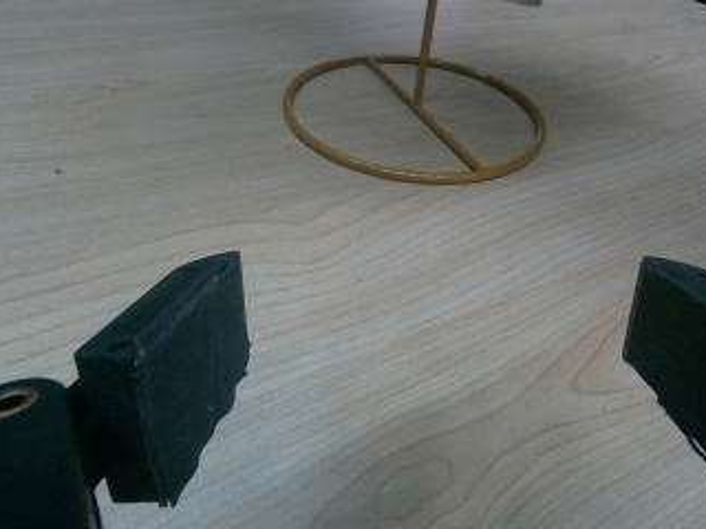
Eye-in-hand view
- camera-to-surface at (610, 106) distance: 32.4 centimeters.
- measured distance the surface at (327, 263) to the surface at (649, 470): 13.2 centimeters.
- est. distance the surface at (14, 333) to the surface at (610, 106): 35.9 centimeters.
- the surface at (561, 115) depth estimate: 31.0 centimeters.
- depth at the surface at (327, 263): 19.7 centimeters.
- straight-line distance the surface at (561, 115) to the surface at (1, 236): 31.1 centimeters.
- depth reading for the surface at (396, 29): 40.6 centimeters.
- depth to the surface at (1, 236): 19.8 centimeters.
